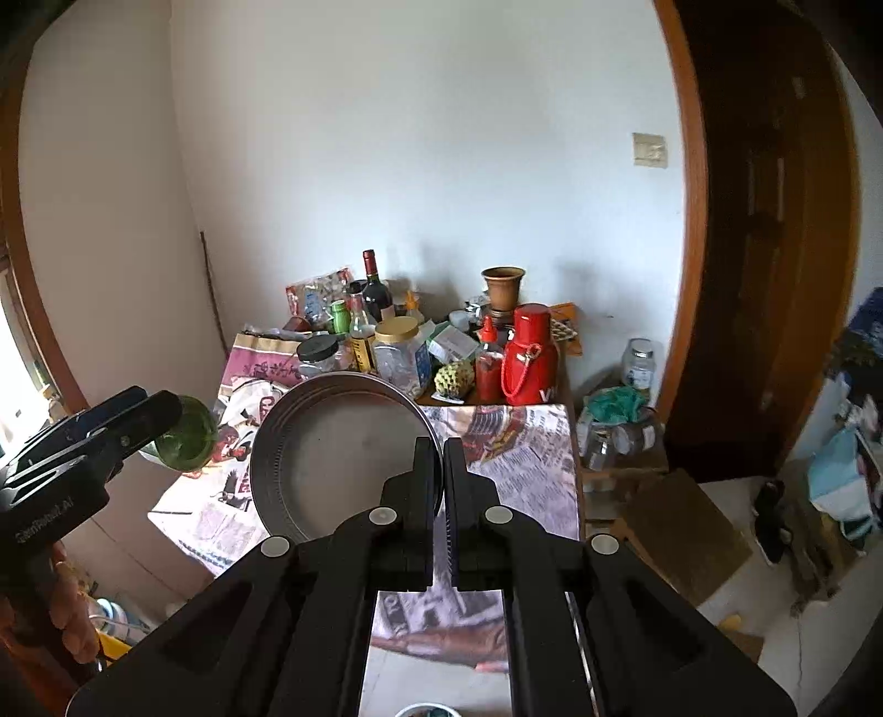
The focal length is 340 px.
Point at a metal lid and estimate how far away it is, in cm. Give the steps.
Location: (397, 330)
Edge pixels: (374, 335), (418, 324)
Size in the image = sqrt((418 - 374)^2 + (335 - 324)^2) = 45 px
Physical size: about 8.8 cm
Depth = focal length * physical size / size in the image = 340 * 8.8 / 45 = 66.5 cm
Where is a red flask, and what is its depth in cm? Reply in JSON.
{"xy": [528, 376], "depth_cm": 56.2}
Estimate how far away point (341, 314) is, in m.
0.775
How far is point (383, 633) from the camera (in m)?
0.304
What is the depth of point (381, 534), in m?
0.072
